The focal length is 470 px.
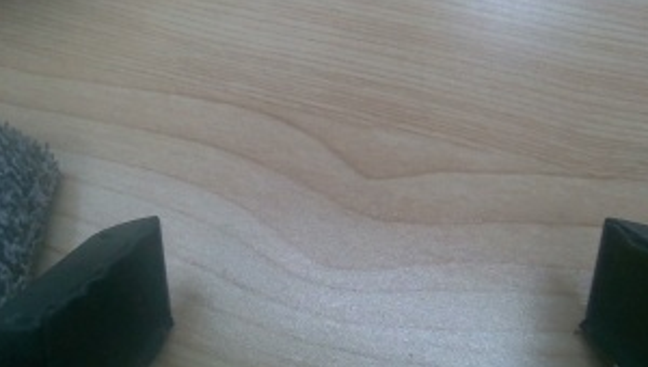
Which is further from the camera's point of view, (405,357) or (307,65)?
(307,65)

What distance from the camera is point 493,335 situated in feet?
0.315

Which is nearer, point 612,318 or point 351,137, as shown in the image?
point 612,318

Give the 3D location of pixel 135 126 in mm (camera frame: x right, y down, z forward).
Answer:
(-50, -15, 126)

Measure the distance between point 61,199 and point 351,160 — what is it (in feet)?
0.234

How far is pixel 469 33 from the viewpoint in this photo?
0.463 ft

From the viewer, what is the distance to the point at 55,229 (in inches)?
4.37

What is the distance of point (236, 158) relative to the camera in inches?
4.73

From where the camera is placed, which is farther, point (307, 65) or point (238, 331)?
point (307, 65)

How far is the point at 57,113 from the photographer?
12.9 cm

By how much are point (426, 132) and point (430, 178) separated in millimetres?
14

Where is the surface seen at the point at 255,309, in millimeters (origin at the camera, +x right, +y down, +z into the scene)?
(-15, 27, 100)

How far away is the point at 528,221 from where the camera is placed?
0.109 metres

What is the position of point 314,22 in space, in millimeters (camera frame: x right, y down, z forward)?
(-3, -48, 144)

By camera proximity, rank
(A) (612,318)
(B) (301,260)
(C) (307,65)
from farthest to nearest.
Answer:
(C) (307,65), (B) (301,260), (A) (612,318)

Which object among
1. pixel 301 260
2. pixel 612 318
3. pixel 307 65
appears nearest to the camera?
pixel 612 318

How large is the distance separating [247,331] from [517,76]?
100mm

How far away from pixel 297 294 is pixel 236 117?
0.169 ft

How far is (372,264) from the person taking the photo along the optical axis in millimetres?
105

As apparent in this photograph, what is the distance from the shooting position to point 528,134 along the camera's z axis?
12.2 cm

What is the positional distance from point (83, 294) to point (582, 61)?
138 mm

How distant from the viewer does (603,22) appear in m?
0.143

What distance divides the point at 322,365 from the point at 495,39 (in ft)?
0.345
